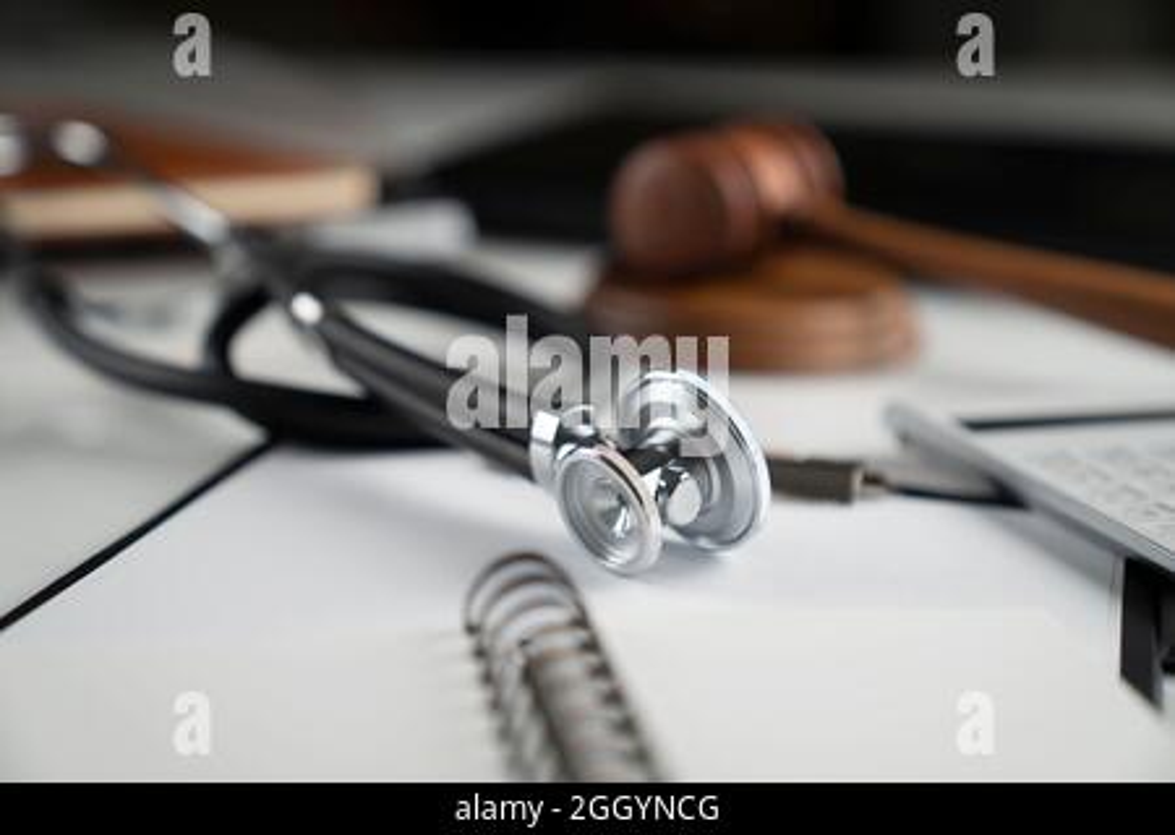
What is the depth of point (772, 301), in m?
0.612
